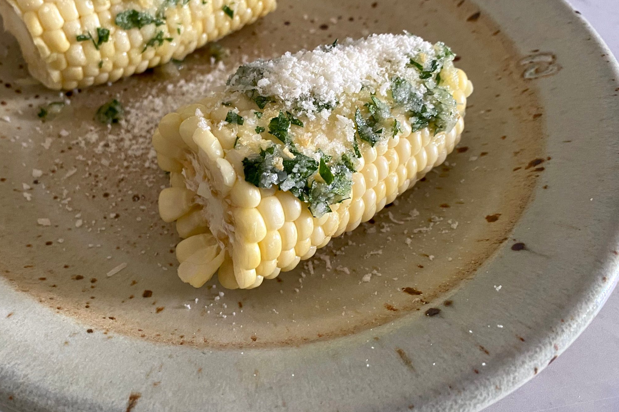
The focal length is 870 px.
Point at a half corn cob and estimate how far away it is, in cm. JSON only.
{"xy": [303, 151], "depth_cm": 23.5}
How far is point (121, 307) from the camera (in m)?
0.244
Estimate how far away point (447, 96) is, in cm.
25.5
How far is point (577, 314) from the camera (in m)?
0.216
